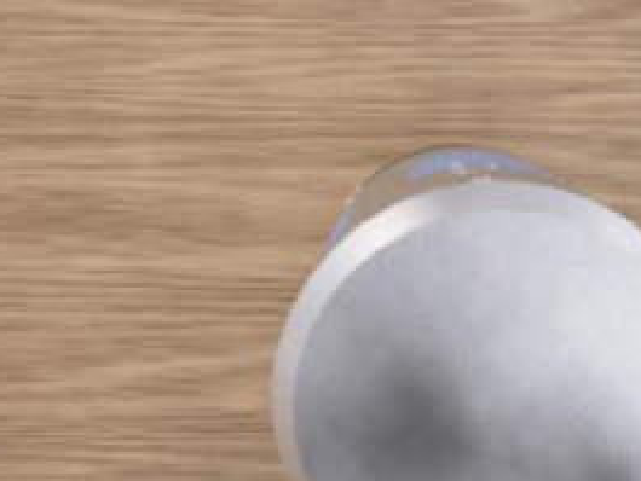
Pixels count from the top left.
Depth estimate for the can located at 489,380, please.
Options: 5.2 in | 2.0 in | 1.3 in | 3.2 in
5.2 in
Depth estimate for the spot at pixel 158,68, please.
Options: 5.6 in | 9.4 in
9.4 in
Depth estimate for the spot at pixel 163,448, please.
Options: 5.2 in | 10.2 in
10.2 in
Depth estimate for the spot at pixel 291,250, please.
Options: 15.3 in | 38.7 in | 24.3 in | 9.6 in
9.6 in
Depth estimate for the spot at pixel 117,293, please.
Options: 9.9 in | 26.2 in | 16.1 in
9.9 in
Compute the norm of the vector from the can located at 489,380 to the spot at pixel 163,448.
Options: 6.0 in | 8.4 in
6.0 in
